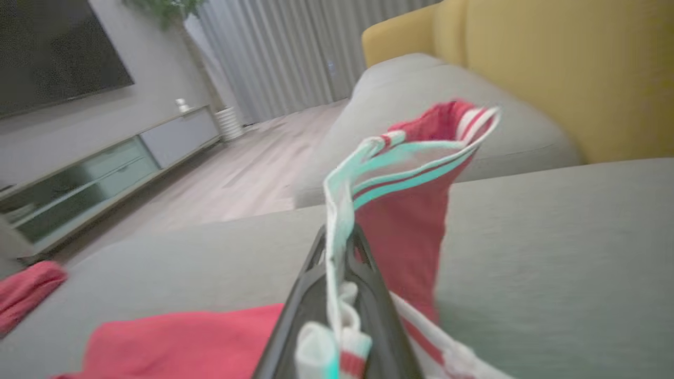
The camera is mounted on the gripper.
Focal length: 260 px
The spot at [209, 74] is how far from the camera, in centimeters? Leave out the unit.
311.4

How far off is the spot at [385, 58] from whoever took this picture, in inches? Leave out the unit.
95.5

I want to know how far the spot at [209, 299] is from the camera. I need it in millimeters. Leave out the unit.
261

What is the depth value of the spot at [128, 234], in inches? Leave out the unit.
62.8

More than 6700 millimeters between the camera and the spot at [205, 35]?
No

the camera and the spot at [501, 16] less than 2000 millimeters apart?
Yes

